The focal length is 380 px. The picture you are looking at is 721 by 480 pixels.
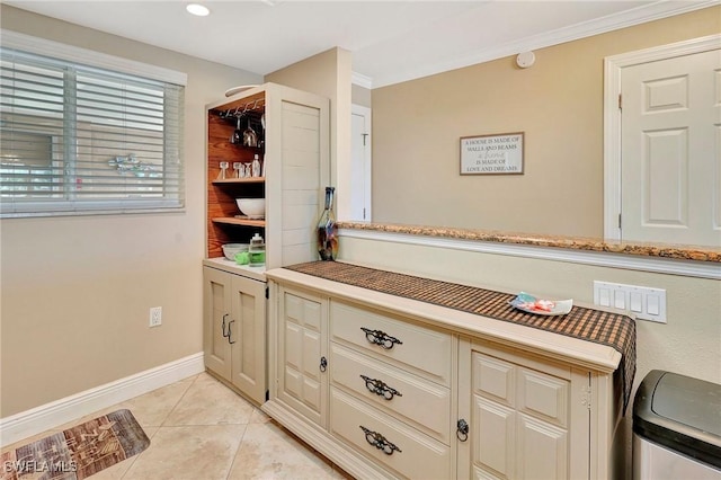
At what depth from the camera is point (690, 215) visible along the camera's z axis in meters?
2.16

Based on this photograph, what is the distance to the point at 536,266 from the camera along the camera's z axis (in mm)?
1556

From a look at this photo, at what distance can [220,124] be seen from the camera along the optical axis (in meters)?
2.71

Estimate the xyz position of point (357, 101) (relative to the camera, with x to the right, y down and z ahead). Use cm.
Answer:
(-3, -129, 353)

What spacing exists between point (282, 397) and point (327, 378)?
432mm

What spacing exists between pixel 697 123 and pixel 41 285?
3.71 metres

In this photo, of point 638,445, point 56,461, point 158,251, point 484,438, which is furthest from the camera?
point 158,251

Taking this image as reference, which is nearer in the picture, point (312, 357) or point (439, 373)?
point (439, 373)

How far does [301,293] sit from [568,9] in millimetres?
2253

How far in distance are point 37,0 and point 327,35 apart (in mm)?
1424

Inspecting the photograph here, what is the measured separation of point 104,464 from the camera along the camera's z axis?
69.9 inches

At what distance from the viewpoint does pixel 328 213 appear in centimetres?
239

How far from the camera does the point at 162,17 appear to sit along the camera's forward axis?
2.00 metres

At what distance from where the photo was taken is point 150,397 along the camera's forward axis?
238 cm

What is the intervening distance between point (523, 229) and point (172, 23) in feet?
8.53

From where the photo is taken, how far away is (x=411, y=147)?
3396 millimetres

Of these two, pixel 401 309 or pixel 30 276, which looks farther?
pixel 30 276

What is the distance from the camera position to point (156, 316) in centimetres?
247

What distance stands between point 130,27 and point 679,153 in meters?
3.22

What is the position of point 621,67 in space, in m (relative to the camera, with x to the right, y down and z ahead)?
(1.61, -1.07, 2.33)

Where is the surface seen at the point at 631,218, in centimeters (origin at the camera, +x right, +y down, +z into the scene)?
(168, -14, 234)

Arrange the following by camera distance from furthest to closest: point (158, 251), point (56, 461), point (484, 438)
1. point (158, 251)
2. point (56, 461)
3. point (484, 438)
